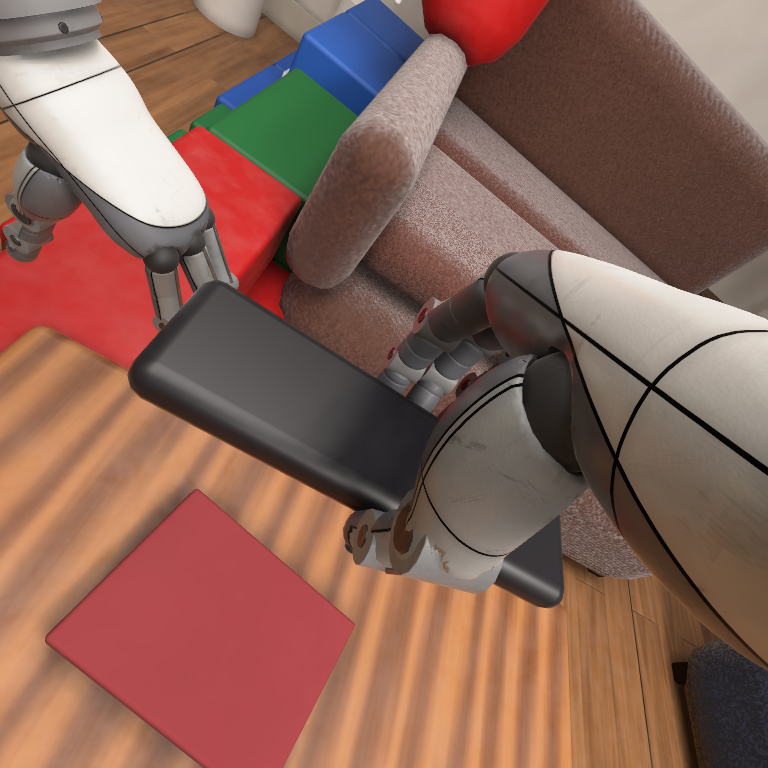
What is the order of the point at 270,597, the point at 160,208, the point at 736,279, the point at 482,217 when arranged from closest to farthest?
the point at 160,208 → the point at 270,597 → the point at 482,217 → the point at 736,279

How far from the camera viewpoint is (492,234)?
1.074 meters

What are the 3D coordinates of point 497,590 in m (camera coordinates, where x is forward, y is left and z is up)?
(0.623, -0.158, -0.288)

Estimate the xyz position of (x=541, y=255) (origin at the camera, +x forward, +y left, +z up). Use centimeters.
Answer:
(11.5, -4.0, 3.3)

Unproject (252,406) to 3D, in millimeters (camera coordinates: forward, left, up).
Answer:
(155, 46, -8)

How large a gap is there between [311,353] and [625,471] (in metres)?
0.138

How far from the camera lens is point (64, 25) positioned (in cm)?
19.2

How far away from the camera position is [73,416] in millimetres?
444

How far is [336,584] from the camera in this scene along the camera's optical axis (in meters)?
0.504

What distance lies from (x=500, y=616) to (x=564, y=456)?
0.615 metres

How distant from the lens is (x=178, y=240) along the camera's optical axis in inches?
9.73

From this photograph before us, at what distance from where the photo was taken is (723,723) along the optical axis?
47.50 inches

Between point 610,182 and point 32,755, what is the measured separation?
1.837 meters

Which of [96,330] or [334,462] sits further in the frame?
[96,330]

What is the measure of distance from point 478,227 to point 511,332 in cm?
102.6

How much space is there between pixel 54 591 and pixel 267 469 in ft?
0.718

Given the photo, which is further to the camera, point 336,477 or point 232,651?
point 232,651

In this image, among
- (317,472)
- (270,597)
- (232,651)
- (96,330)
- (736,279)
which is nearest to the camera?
(317,472)

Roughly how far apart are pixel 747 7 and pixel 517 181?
4.513 ft

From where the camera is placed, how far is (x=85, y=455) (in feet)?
1.421

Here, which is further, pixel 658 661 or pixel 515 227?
pixel 658 661

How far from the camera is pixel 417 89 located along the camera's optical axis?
0.761 m

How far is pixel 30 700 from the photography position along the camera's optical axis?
33.6 cm
